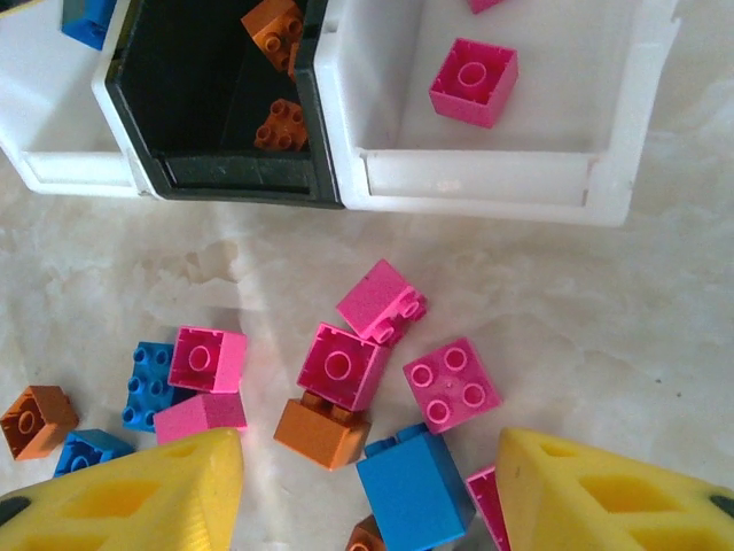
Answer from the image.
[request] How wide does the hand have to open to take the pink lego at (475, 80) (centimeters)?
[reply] 3.5 cm
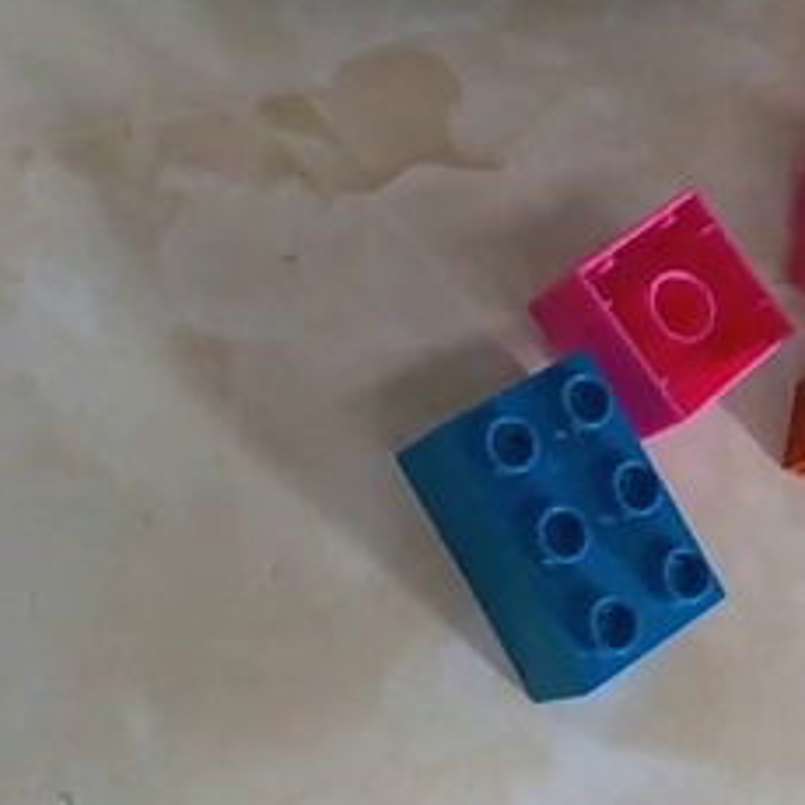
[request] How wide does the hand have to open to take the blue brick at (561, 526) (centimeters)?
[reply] 3.5 cm
